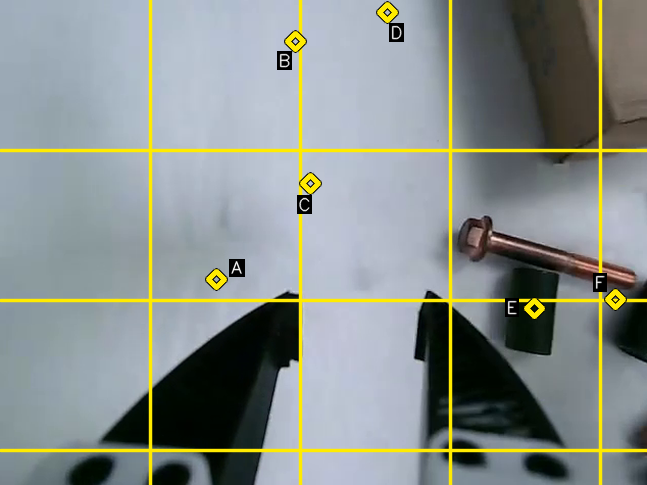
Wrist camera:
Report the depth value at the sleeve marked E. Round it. about 7 inches
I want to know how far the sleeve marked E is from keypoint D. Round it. about 6 inches
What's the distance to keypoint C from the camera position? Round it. about 9 inches
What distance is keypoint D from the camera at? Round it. about 9 inches
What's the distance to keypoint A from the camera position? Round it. about 8 inches
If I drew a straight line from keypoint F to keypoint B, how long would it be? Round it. about 7 inches
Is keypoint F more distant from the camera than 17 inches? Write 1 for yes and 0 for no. 0
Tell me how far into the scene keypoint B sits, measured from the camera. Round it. about 9 inches
